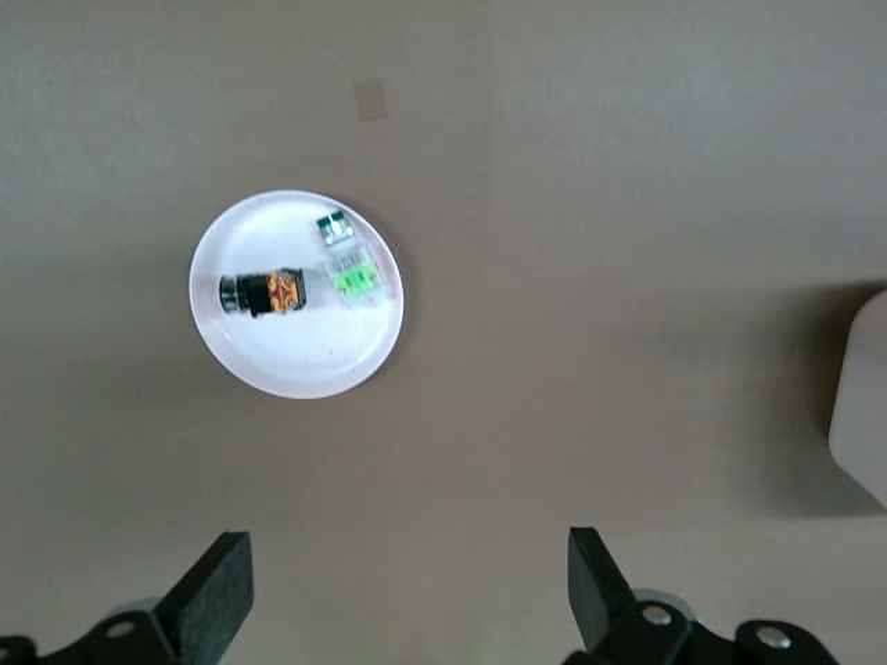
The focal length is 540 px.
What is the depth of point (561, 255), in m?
0.481
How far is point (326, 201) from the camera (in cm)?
44.6
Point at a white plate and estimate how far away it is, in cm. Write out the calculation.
Position in the image: (322, 349)
Edge pixels: (190, 295), (402, 295)
Span in pixels = 402 - 190 = 212 px
Actual span: about 18.5 cm
Distance = focal length * actual span / span in pixels = 540 * 18.5 / 212 = 47.1 cm
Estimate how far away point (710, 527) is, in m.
0.574
